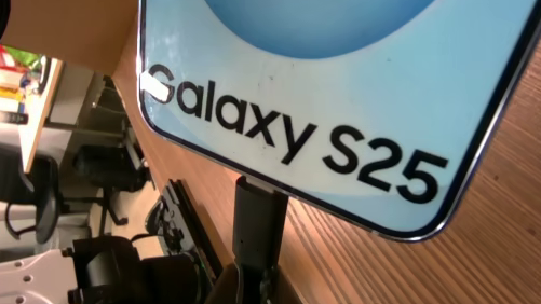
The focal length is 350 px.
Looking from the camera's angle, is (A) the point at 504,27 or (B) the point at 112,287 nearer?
(A) the point at 504,27

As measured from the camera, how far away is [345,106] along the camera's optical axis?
0.058 meters

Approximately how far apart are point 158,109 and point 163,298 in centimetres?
33.3

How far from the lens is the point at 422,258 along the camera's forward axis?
261 mm

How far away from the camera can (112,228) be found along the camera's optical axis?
256.8 centimetres

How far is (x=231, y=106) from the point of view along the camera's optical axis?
6.9 centimetres

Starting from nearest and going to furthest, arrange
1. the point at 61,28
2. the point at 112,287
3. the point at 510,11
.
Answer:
the point at 510,11 < the point at 112,287 < the point at 61,28

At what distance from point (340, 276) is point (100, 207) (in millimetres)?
2683

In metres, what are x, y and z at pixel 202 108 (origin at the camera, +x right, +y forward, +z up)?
(-0.014, 0.072, 0.009)

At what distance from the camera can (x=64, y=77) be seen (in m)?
2.056

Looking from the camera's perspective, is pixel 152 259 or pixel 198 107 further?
pixel 152 259

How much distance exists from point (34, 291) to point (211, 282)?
17.3cm

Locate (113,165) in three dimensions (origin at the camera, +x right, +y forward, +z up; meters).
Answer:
(-0.990, 2.167, -0.085)

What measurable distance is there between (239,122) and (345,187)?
24 mm

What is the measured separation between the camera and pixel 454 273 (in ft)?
0.804

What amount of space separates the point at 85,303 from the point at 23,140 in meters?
2.128

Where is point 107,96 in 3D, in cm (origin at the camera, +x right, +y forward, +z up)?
(-106.9, 224.2, 36.5)

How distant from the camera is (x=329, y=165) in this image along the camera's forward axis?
0.063 m

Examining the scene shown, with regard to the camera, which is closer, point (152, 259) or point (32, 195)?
point (152, 259)

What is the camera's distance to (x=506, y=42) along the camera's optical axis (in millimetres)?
47

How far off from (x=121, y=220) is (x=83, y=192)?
0.391 meters

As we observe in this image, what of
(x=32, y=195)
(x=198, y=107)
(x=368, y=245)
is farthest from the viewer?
(x=32, y=195)

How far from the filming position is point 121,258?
1.118 feet
